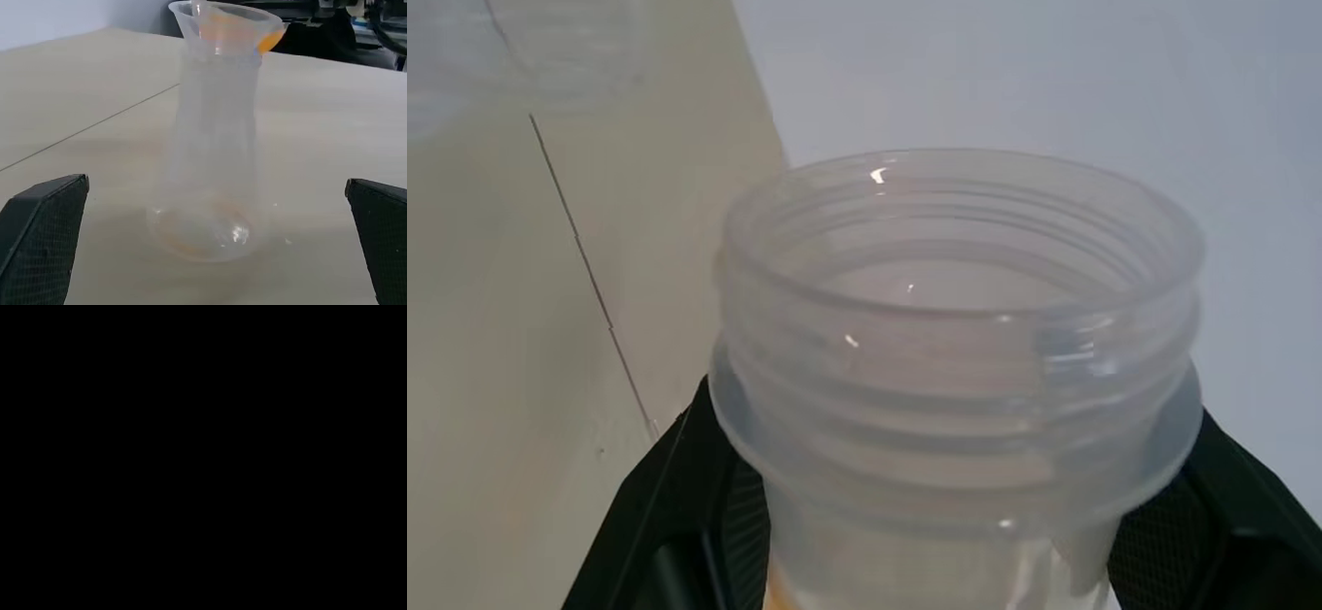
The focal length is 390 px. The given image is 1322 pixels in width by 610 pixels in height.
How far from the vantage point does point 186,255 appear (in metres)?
0.24

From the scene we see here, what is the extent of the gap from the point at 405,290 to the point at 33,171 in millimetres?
305

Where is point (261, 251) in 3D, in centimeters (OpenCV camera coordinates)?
(3.7, 6.4, 24.6)

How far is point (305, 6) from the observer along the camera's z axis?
0.26 m

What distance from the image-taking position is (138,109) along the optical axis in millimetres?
468

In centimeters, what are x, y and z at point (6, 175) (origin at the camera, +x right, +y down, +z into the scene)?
(-16.3, 1.9, 30.9)

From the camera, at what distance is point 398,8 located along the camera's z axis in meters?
0.27

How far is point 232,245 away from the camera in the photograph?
0.25m

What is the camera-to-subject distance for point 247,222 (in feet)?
0.87

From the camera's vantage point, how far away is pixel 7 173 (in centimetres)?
31.1

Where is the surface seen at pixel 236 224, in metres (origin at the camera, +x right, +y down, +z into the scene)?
(0.023, 0.050, 0.262)

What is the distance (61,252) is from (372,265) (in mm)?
70

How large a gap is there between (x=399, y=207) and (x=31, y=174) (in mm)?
299

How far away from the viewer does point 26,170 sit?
31.9cm

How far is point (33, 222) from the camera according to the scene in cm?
6.7
